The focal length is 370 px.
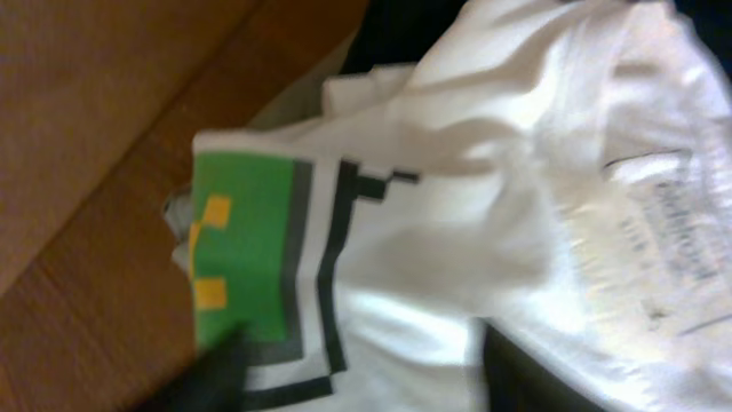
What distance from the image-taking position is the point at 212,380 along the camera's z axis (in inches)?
2.61

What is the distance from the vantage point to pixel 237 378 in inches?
3.04

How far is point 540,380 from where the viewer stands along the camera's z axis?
0.213 ft

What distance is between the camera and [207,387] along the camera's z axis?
6.5cm

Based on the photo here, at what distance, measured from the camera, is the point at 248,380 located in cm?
8.5

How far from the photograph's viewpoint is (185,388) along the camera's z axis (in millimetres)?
62

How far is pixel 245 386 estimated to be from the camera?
83mm

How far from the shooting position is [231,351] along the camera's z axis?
75 millimetres
